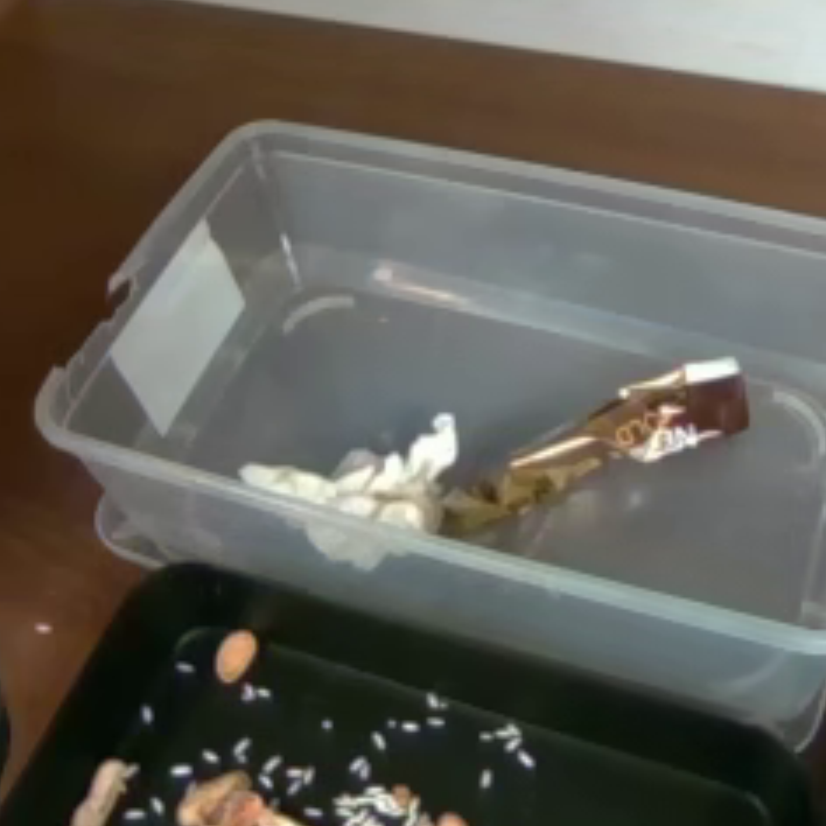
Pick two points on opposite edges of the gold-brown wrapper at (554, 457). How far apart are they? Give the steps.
True size ≈ 13.9 cm
Edges: (446, 498), (745, 386)
Apparent size = √((745 - 446)² + (498 - 386)²) = 319 px
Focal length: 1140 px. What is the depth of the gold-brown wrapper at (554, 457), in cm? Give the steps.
Distance = focal length · true size / apparent size = 1140 · 13.9 / 319 = 49.7 cm
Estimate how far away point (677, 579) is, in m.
0.479
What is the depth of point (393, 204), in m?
0.542
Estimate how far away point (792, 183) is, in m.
0.639
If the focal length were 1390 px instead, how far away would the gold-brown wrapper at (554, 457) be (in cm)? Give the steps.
Distance = focal length · true size / apparent size = 1390 · 13.9 / 319 = 60.6 cm
